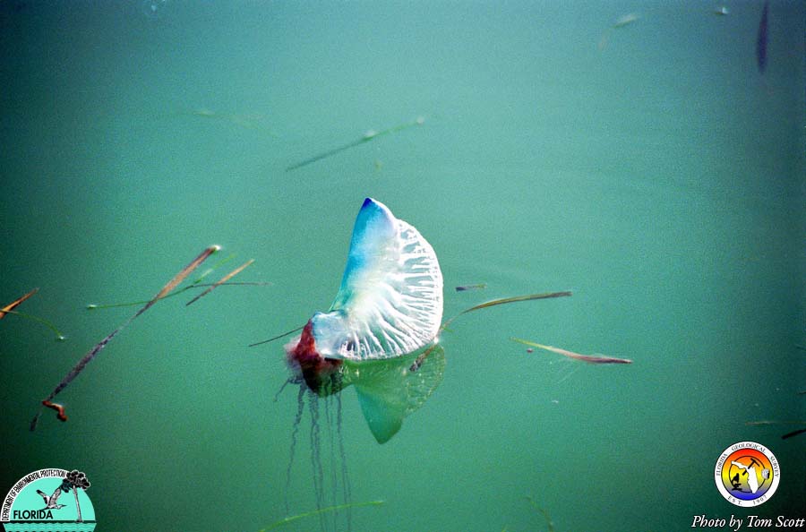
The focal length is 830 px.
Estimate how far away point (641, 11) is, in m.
0.65
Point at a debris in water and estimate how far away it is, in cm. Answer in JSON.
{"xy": [118, 330], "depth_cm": 63.8}
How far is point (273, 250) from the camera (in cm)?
65.0
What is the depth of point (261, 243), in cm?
65.0
